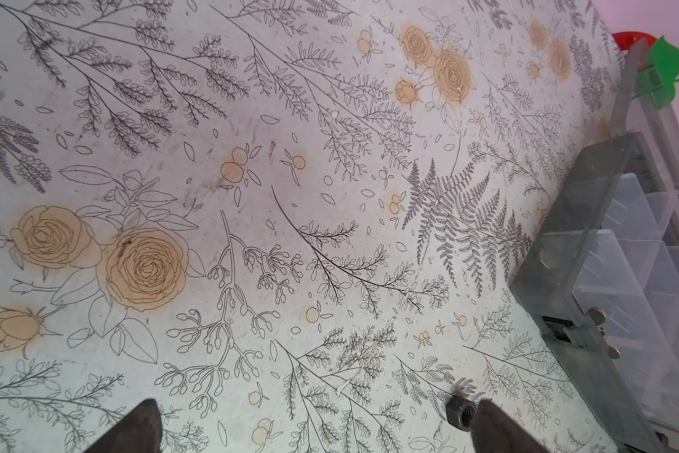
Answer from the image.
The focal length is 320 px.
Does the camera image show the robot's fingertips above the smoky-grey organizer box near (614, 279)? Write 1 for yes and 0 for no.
0

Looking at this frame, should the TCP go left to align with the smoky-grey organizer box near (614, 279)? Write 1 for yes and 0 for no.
0

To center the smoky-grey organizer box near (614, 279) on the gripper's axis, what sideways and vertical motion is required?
26 cm right, then 7 cm down

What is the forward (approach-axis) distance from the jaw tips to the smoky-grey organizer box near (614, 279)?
17 cm

